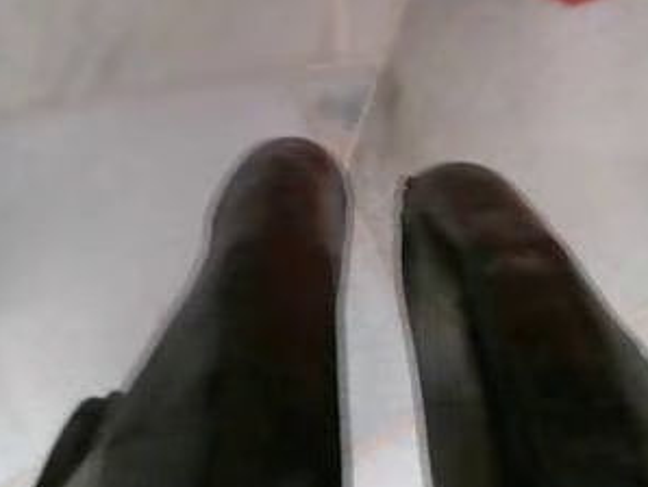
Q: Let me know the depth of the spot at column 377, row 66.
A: roughly 24.9 inches
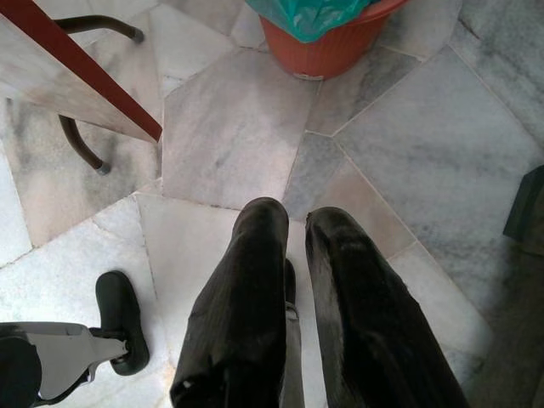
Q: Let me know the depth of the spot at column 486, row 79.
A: roughly 26.0 inches
